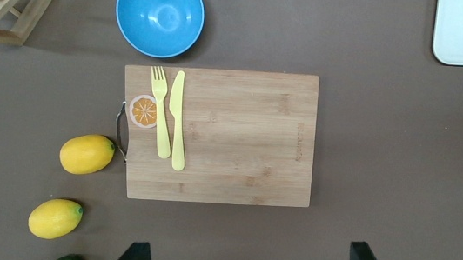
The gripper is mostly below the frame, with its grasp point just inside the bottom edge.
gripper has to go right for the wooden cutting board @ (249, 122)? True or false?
false
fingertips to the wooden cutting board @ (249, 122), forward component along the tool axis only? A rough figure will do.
around 17 inches
